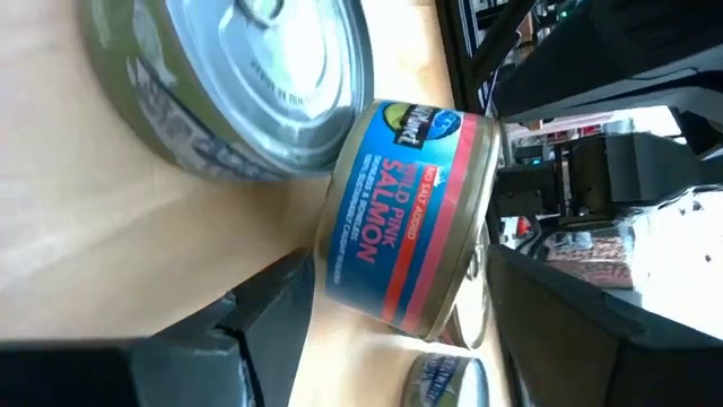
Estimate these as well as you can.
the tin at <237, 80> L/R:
left
